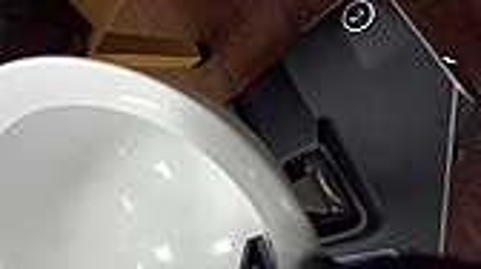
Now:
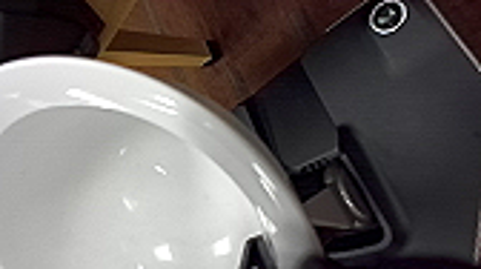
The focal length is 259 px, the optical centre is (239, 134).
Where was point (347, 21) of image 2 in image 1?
[323, 21]
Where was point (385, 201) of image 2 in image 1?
[361, 188]
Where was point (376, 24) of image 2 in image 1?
[348, 23]
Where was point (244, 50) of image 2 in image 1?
[232, 50]
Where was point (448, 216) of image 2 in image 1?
[417, 199]
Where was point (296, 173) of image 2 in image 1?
[283, 165]
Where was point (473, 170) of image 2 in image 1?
[438, 155]
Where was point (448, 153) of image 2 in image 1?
[415, 140]
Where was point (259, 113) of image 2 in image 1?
[245, 109]
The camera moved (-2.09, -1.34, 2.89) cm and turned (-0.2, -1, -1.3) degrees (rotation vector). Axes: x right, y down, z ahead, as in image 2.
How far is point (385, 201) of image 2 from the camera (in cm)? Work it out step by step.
In image 1: (361, 188)
Lens distortion: small
Without the rotation = (361, 188) rotated by (0.2, 1, 1.3) degrees = (365, 190)
Disparity in x = 365 - 385 = -20 px
Pixels from centre = 365 - 239 = 126 px
Depth = (focal length · move right - pixels from centre · move ahead) / disparity = (259 · (-2.09) - 126 · 2.89) / (-20) = (-541.31 - 364.14) / (-20) = -905.45 / (-20) = 45.3 cm
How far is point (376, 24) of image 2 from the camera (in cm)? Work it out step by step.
In image 1: (348, 23)
Lens distortion: small
Without the rotation = (348, 23) rotated by (0.2, 1, 1.3) degrees = (356, 24)
Disparity in x = 356 - 376 = -20 px
Pixels from centre = 356 - 239 = 117 px
Depth = (focal length · move right - pixels from centre · move ahead) / disparity = (259 · (-2.09) - 117 · 2.89) / (-20) = (-541.31 - 338.13) / (-20) = -879.44 / (-20) = 44.0 cm
